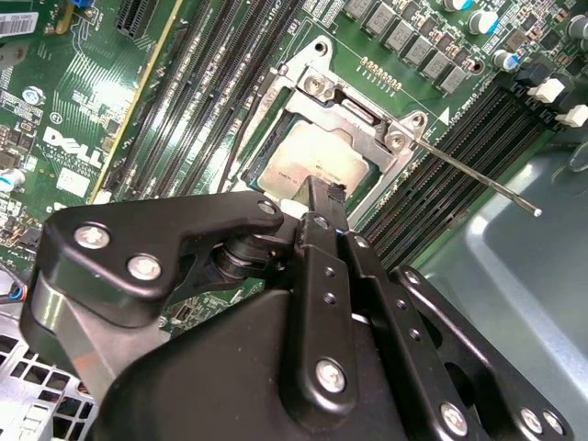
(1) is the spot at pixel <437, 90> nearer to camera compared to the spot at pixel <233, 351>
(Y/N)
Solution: N.
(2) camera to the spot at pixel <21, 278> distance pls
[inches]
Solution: 7 inches.
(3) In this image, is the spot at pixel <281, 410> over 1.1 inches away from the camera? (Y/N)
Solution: Y.
